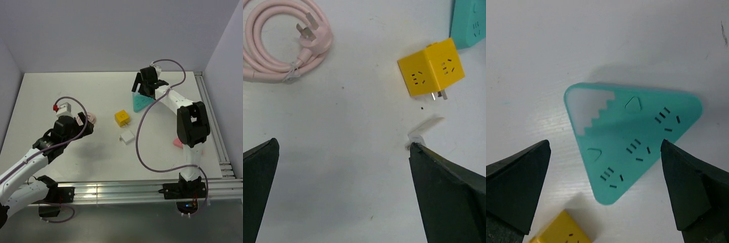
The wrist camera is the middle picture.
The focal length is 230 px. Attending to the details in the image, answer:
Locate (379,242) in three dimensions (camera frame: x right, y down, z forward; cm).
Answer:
(2.1, 16.8, 31.7)

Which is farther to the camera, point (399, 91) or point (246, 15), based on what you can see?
point (399, 91)

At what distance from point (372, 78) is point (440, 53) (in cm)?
9.5

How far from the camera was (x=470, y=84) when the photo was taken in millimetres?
422

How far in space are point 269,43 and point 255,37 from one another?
1.5 cm

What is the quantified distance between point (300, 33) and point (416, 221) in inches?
12.23

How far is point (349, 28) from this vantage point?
0.303 metres

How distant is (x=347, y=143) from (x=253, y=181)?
18.9 cm

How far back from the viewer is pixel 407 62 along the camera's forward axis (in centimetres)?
32.2

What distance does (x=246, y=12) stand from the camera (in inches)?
9.51

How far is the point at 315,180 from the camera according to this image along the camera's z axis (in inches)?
10.83

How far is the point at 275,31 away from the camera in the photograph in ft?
0.840

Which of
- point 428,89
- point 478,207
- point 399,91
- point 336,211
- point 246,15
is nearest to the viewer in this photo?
point 478,207

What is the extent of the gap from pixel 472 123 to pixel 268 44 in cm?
36.0

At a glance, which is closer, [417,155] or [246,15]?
[417,155]

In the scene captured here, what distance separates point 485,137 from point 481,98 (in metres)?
0.073

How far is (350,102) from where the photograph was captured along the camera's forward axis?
0.987 feet

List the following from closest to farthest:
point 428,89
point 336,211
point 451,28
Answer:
point 336,211, point 428,89, point 451,28

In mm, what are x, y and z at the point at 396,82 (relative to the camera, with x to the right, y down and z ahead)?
(47, -57, 339)

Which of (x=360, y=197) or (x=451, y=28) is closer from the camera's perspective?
(x=360, y=197)

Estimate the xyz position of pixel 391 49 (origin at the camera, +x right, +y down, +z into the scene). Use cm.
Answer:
(3.9, -10.5, 33.6)

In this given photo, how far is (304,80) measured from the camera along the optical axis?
0.271 metres

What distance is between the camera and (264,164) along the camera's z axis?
12.5cm
